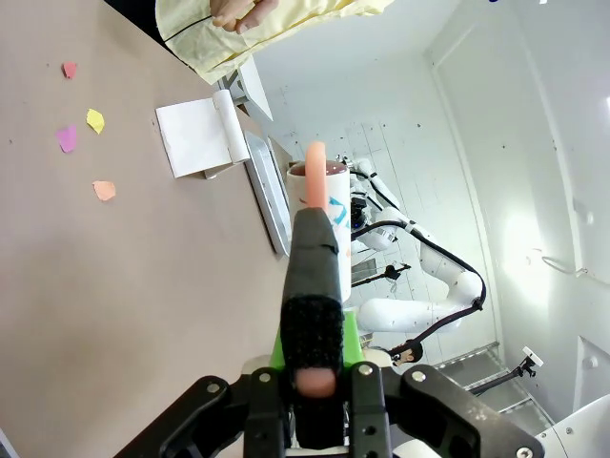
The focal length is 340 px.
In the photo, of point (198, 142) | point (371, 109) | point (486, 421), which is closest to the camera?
point (486, 421)

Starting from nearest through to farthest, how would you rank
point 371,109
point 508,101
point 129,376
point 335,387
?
1. point 335,387
2. point 129,376
3. point 508,101
4. point 371,109

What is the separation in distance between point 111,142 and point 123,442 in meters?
0.27

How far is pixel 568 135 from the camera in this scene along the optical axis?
1842mm

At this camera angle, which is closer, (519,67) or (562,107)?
(562,107)

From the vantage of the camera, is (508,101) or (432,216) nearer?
(508,101)

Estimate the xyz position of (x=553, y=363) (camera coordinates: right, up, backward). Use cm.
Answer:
(242.1, -116.6, -271.9)

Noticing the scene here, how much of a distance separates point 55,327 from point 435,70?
178.59 inches

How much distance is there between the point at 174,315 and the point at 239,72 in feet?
4.05

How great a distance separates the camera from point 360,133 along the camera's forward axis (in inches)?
158.93

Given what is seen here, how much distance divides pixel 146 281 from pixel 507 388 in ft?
14.45

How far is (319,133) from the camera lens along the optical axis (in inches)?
160.41

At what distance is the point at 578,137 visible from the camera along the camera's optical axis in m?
1.75

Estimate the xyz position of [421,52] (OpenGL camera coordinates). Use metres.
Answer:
(1.372, 2.426, -3.679)

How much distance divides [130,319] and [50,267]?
90 mm

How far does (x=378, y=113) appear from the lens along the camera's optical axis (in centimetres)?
397.6

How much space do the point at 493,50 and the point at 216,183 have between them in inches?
117.08

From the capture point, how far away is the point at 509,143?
2744 mm

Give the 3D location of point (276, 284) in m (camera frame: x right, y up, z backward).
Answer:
(-0.083, -0.091, -0.810)

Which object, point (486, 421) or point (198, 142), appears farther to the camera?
point (198, 142)

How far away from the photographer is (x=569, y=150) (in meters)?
1.89

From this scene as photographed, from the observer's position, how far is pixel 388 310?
1116mm

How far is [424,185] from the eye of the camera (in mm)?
4071
